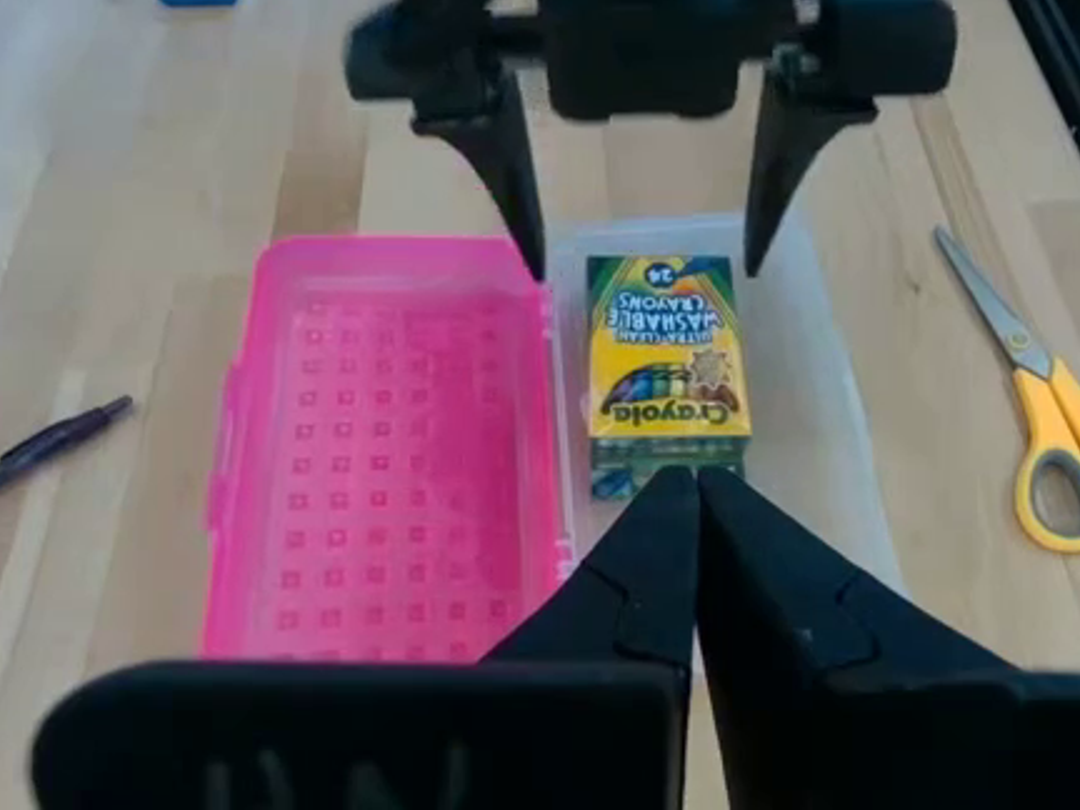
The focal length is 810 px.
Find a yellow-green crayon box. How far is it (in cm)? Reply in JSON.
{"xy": [666, 323], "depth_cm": 37.9}
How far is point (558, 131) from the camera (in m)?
0.487
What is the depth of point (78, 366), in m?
0.408
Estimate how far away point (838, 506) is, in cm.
37.2
